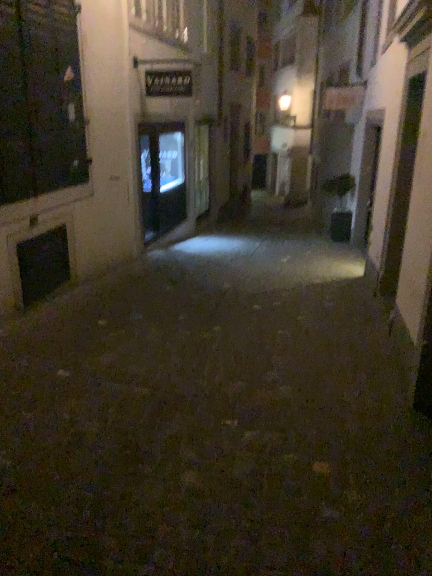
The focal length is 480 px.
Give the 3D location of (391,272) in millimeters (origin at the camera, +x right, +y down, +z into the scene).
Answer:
(1651, -88, 4469)

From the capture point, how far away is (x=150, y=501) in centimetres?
206

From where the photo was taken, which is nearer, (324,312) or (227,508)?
(227,508)

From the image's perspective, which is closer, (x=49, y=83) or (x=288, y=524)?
(x=288, y=524)

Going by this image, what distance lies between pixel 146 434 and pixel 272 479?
2.47ft

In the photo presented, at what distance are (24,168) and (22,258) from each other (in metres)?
0.82

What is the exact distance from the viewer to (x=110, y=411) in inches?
111

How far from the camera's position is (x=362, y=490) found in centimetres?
216

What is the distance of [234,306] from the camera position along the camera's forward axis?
14.7 feet

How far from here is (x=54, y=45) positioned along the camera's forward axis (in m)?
4.45

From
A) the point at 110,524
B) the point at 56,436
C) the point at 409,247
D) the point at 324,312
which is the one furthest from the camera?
the point at 324,312

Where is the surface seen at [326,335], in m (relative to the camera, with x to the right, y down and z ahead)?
(0.94, 0.45, 4.03)

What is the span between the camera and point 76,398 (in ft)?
9.63

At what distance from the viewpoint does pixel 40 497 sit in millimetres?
2043

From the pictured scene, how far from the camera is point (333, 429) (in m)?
2.65

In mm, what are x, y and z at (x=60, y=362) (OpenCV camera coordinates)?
(-1100, 574, 3402)

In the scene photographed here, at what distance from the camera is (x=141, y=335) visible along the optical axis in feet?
12.9

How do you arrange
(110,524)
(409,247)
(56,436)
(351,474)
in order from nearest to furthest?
(110,524) < (351,474) < (56,436) < (409,247)

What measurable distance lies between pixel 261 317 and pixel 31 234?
7.49 feet

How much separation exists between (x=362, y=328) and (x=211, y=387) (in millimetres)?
1663

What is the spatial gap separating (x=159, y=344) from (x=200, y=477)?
1.67 metres

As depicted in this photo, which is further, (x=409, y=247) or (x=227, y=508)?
(x=409, y=247)

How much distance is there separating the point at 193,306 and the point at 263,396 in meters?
1.56
